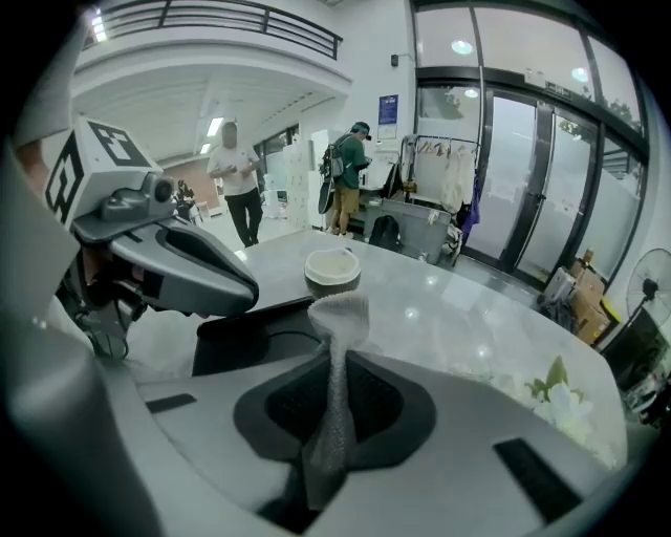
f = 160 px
Input: Could you estimate how far point (321, 131) is from the camera?
Output: 2.1 meters
Input: I'd like to know the distance between point (315, 196) and point (348, 282).
Output: 2.8 meters
Input: Could you estimate how far point (216, 185) is from the camera?
Output: 3.5 meters
Input: From where this photo was taken, how far away is point (315, 196)?
Output: 2.7 meters
Input: Has point (328, 310) got more than 0.05 meters of space between it and the camera? Return a boolean.
Output: true
